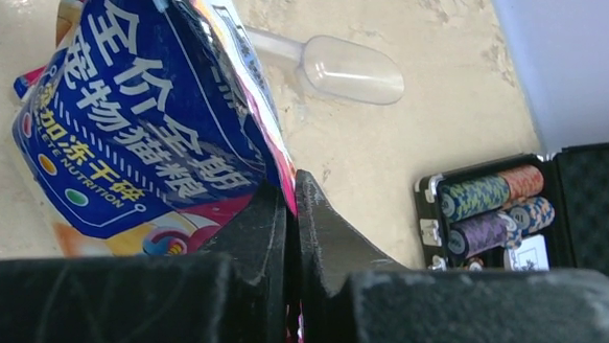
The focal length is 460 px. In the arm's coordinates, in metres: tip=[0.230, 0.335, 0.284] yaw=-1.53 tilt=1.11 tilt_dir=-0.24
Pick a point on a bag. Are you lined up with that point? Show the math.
Bag: pixel (139, 119)
Where the gripper would land if lowered straight down: (134, 220)
Error right in the picture ≈ -0.045 m
Error up in the picture ≈ 0.030 m
Picture right, in the arm's axes = (cos(yaw), sin(yaw)) = (cos(-1.53), sin(-1.53)) = (0.041, -0.999)
Picture up, in the arm's axes = (-sin(yaw), cos(yaw)) = (0.999, 0.041)
Move = error right × picture right + error up × picture up = -0.045 × (0.041, -0.999) + 0.030 × (0.999, 0.041) = (0.028, 0.046) m
Goal = tip + move = (0.230, 0.335) + (0.028, 0.046) = (0.258, 0.381) m
Length of the move = √(0.028² + 0.046²) = 0.054 m
Lined up (within 0.02 m)? 0.054 ≥ 0.02, so no
